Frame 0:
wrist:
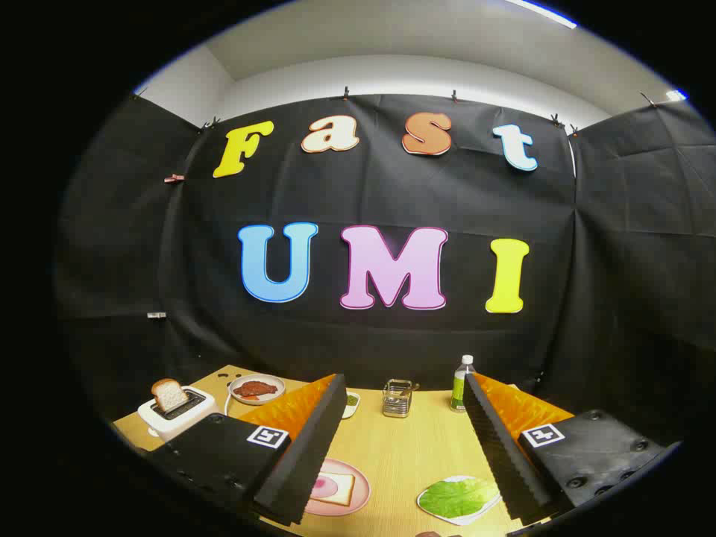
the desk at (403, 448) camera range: 42.2 centimeters
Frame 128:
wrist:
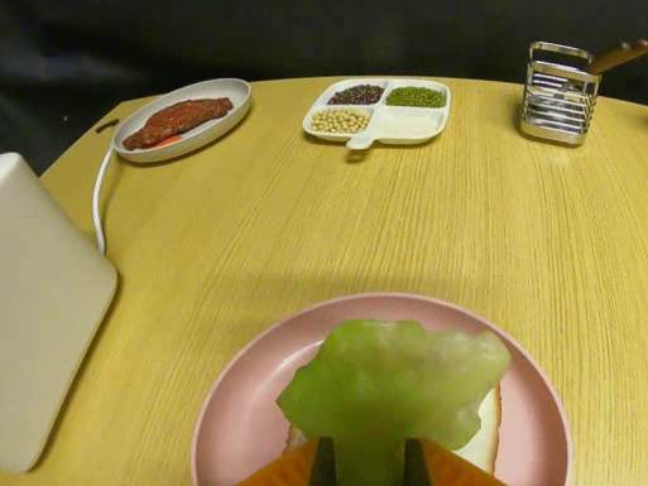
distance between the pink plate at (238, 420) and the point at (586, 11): 70.5 centimeters
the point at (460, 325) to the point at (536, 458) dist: 9.9 centimeters
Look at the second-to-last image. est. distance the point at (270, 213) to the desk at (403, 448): 98.2 centimeters
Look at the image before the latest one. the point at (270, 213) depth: 90.9 centimeters
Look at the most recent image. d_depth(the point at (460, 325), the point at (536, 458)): 6.0 centimeters
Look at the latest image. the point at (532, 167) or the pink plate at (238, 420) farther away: the point at (532, 167)
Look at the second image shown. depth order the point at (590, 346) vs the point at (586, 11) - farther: the point at (586, 11)
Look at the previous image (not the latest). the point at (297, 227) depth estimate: 88.2 centimeters
